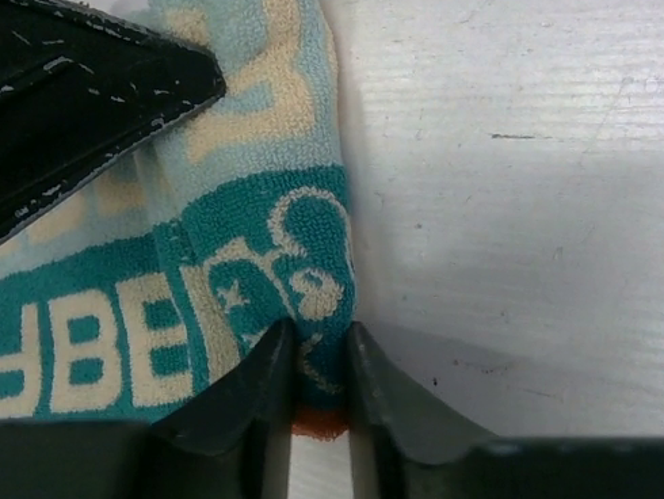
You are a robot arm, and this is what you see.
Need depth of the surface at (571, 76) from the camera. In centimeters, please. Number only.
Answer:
12.1
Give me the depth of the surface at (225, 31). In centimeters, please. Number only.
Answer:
13.7
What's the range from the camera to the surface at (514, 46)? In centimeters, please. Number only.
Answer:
12.5
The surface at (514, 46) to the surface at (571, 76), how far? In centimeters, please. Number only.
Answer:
1.5
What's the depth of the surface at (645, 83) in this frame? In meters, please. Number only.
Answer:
0.115
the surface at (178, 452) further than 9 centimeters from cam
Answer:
Nope
